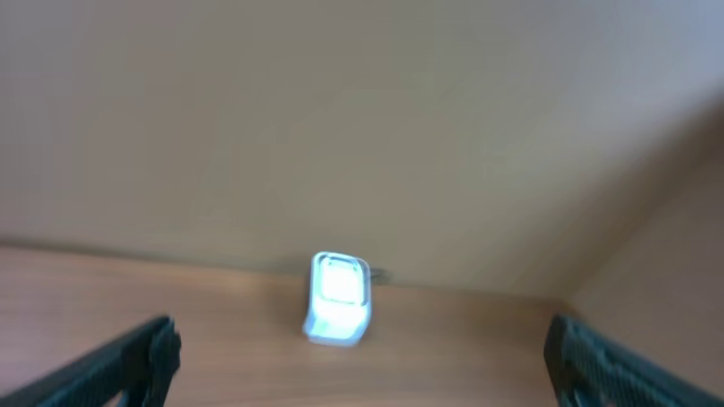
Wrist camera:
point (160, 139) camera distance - 49.0 cm
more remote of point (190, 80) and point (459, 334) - Point (459, 334)
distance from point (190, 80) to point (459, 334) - 65.6 cm
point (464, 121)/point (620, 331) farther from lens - Point (620, 331)
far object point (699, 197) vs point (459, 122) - Point (699, 197)
